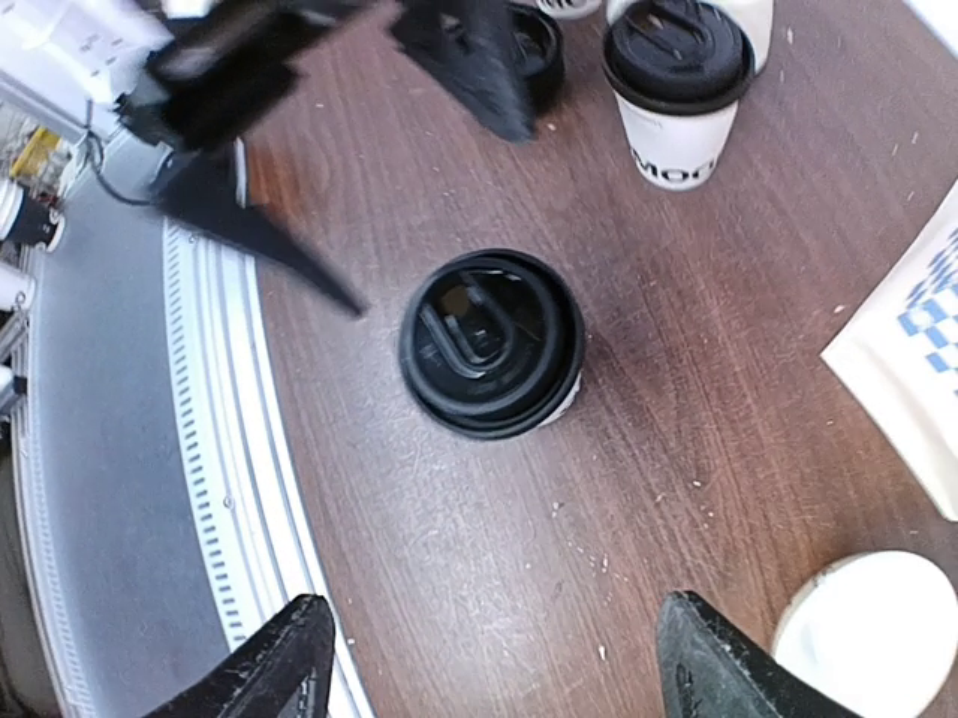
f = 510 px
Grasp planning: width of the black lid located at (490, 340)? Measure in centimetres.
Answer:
approximately 8.1 centimetres
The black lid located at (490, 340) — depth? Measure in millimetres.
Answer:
approximately 219 millimetres
